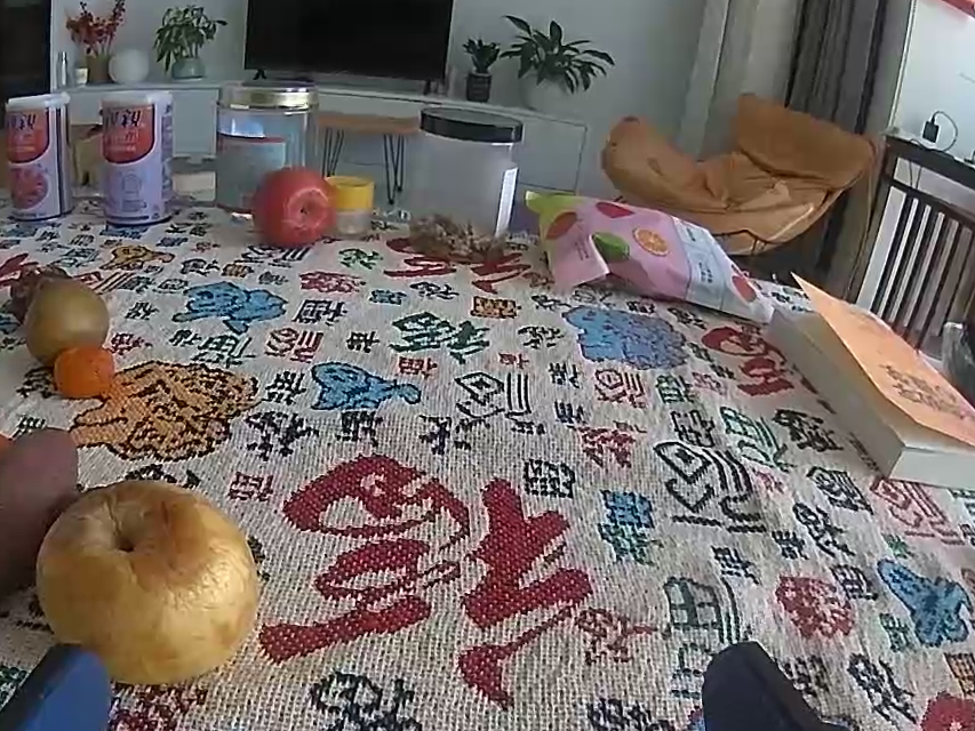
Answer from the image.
What distance separates the book at (920, 430) from the red apple at (292, 208)? -> 466 millimetres
Measure the width of the red apple at (292, 208) from the image. -> 63 millimetres
Is the yellow apple at (146, 579) nearer to the camera than the book at (920, 430), or the other way round? -> The yellow apple
